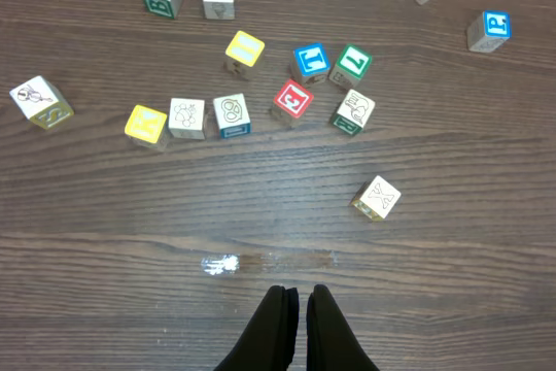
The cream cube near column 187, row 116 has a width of 33mm.
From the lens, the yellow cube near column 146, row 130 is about 300mm away.
